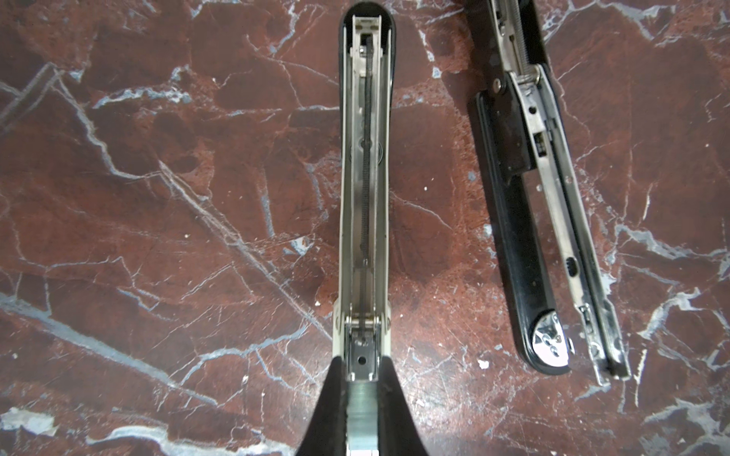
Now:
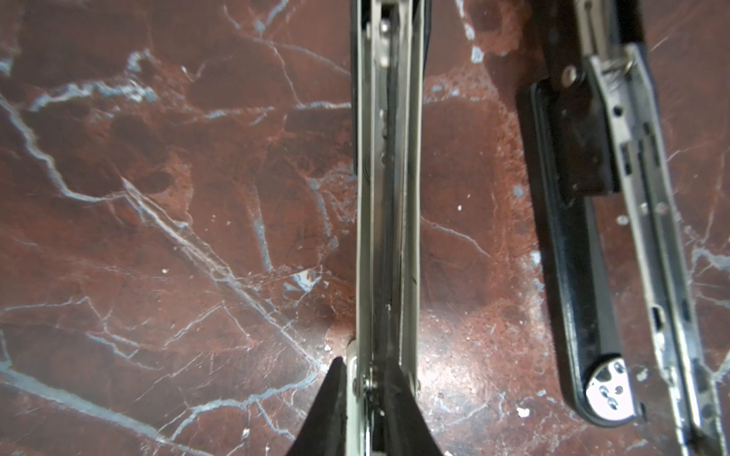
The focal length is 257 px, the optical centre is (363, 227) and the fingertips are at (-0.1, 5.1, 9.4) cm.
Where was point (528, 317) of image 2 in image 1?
[484, 279]
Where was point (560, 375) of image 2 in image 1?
[513, 330]
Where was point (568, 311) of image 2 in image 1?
[513, 271]
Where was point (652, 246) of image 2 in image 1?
[565, 210]
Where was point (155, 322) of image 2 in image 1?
[175, 279]
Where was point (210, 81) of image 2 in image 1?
[233, 89]
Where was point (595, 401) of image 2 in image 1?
[539, 348]
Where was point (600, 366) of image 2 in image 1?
[541, 318]
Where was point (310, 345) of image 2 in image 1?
[303, 300]
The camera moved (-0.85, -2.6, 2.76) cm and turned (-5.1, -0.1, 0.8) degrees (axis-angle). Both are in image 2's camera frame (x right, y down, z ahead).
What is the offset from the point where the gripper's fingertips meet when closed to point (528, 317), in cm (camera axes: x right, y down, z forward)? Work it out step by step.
Match in image 1: (484, 279)
Lens distortion: small
With the camera's turn undone = (484, 279) rotated by (5.1, 0.1, -0.8) degrees = (483, 254)
Parallax in y = 254 − 317 = -63 px
Pixels from centre = 254 − 227 = 27 px
Depth = (focal length × move down − pixels from centre × move ahead) / parallax = (257 × (-2.6) − 27 × 2.76) / (-63) = (-668.2 − 74.52) / (-63) = -742.72 / (-63) = 11.8 cm
Right of the camera ≈ 7.6 cm
Down from the camera ≈ 3.9 cm
Offset = (right, down, depth) − fingertips = (7.6, 3.9, 11.8) − (-0.1, 5.1, 9.4) = (7.7, -1.2, 2.4) cm
Is that point where the fingertips would close? no
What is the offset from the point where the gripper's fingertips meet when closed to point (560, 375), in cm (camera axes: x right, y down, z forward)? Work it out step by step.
Match in image 1: (513, 330)
Lens distortion: small
With the camera's turn undone = (513, 330) rotated by (5.1, 0.1, -0.8) degrees = (510, 302)
Parallax in y = 302 − 375 = -73 px
Pixels from centre = 302 − 227 = 75 px
Depth = (focal length × move down − pixels from centre × move ahead) / parallax = (257 × (-2.6) − 75 × 2.76) / (-73) = (-668.2 − 207) / (-73) = -875.2 / (-73) = 12.0 cm
Right of the camera ≈ 9.3 cm
Down from the camera ≈ 6.5 cm
Offset = (right, down, depth) − fingertips = (9.3, 6.5, 12.0) − (-0.1, 5.1, 9.4) = (9.4, 1.4, 2.6) cm
Is that point where the fingertips would close? no
